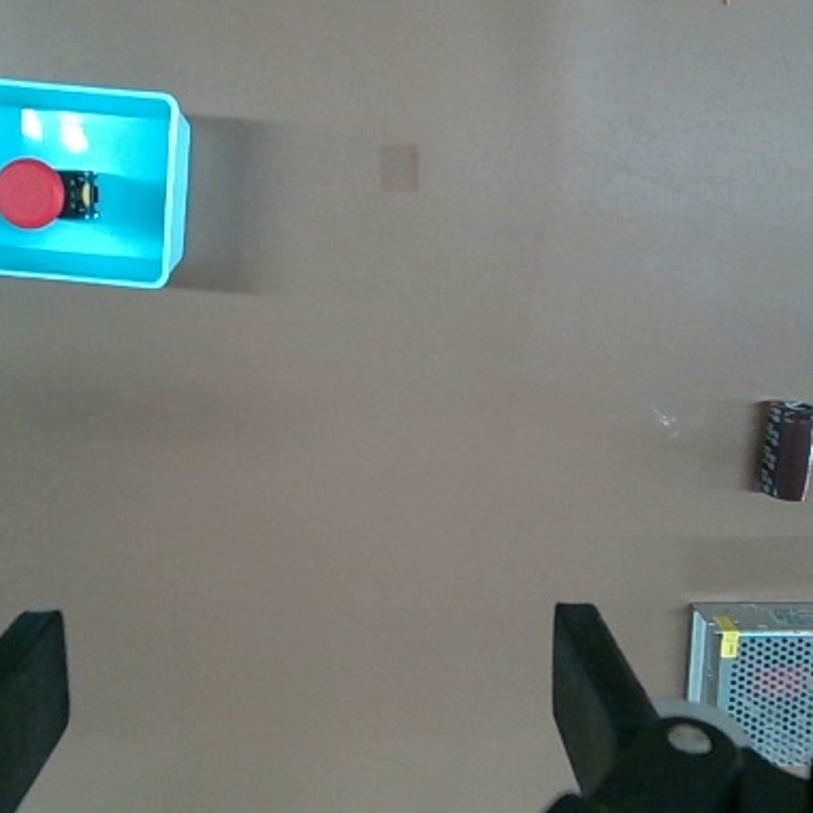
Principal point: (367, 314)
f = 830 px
1. With the camera at the origin and axes x right, y down, z forward, what are the coordinates of the red button in centimetres?
[-18.4, -6.4, 45.1]
